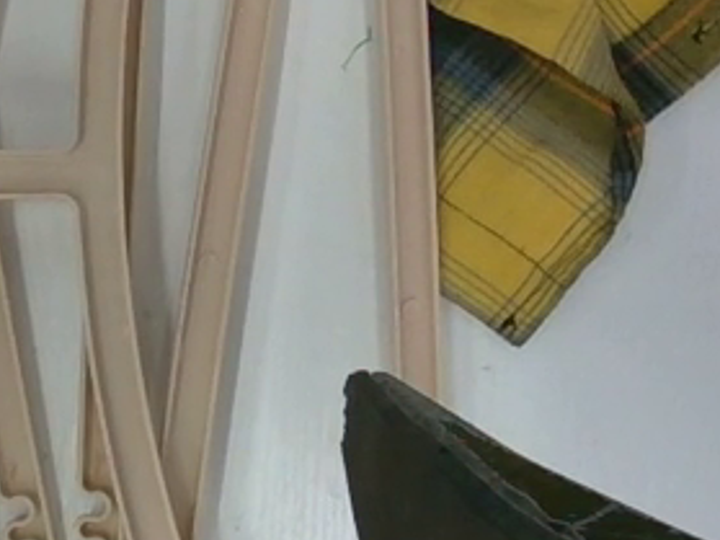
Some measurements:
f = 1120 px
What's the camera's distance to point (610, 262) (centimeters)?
approx. 38.9 cm
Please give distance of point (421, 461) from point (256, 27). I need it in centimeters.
approx. 27.3 cm
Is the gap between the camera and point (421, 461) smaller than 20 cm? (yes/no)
yes
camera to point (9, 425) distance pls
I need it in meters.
approx. 0.348 m
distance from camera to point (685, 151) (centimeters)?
approx. 39.6 cm
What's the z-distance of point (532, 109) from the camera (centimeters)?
approx. 37.4 cm
